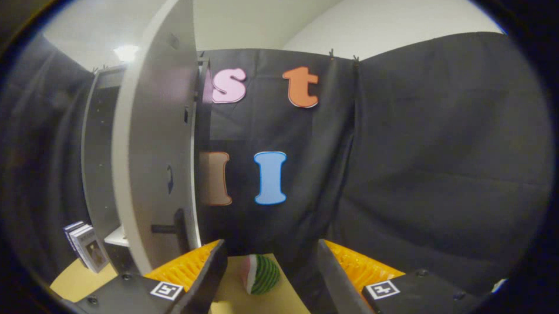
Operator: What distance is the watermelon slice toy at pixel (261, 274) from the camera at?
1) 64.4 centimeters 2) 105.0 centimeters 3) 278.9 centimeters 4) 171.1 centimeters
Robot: 1
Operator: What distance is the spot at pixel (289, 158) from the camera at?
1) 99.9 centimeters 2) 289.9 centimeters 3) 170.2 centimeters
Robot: 1
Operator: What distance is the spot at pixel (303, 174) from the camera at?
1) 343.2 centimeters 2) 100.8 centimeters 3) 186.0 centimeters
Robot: 2
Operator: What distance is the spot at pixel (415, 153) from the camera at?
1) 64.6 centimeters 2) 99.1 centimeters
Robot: 1
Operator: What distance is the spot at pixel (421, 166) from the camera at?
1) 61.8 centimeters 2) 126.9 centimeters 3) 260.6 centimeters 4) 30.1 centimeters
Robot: 1
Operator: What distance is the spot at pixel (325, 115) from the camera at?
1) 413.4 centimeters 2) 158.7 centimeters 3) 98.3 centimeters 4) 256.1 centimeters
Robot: 3
